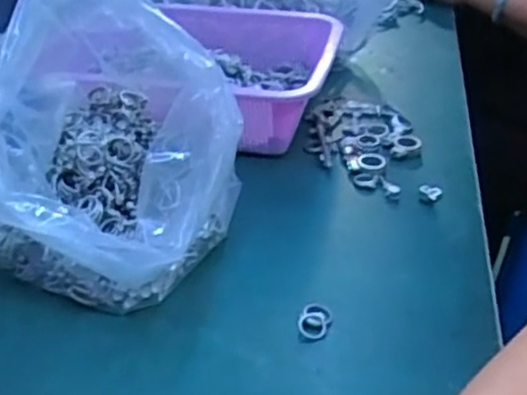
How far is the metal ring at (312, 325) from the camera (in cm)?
45.5
